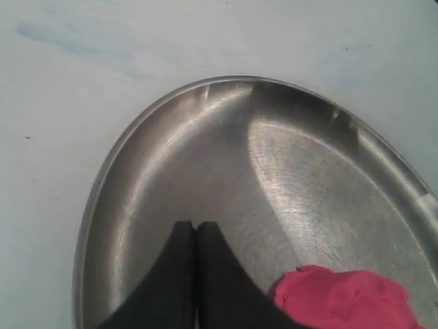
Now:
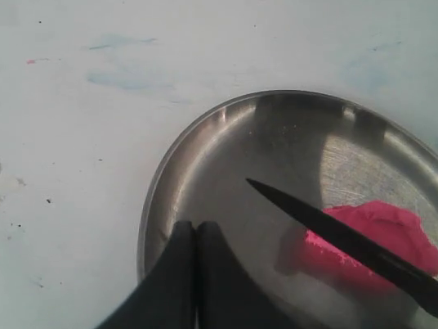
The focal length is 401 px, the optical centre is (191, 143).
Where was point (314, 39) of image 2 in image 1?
[288, 28]
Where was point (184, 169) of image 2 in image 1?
[142, 159]
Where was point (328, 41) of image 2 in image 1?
[302, 32]
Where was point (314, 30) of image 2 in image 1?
[288, 18]
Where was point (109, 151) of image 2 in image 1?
[42, 128]
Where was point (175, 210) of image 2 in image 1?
[128, 213]
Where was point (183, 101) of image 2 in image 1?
[142, 76]
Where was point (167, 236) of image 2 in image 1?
[116, 247]
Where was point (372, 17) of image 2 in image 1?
[343, 15]
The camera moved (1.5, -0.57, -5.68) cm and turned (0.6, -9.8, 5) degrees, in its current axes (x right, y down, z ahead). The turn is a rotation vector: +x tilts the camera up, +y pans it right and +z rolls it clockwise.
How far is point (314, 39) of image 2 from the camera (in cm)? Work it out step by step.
Same point in image 1: (288, 28)
Lens distortion: small
Corrected for the turn = (288, 28) rotated by (-0.6, 9.8, -5) degrees = (353, 15)
Parallax in x = 353 - 314 = 39 px
Pixels from centre = 353 - 191 = 162 px
Depth = (focal length * move right - pixels from centre * move ahead) / parallax = (401 * 1.5 - 162 * (-5.68)) / 39 = (601.5 - (-920.16)) / 39 = 1521.66 / 39 = 39.0 cm
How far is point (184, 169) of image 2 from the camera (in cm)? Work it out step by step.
Same point in image 1: (142, 159)
Lens distortion: small
Corrected for the turn = (142, 159) rotated by (-0.6, 9.8, -5) degrees = (213, 164)
Parallax in x = 213 - 184 = 29 px
Pixels from centre = 213 - 191 = 22 px
Depth = (focal length * move right - pixels from centre * move ahead) / parallax = (401 * 1.5 - 22 * (-5.68)) / 29 = (601.5 - (-124.96)) / 29 = 726.46 / 29 = 25.1 cm
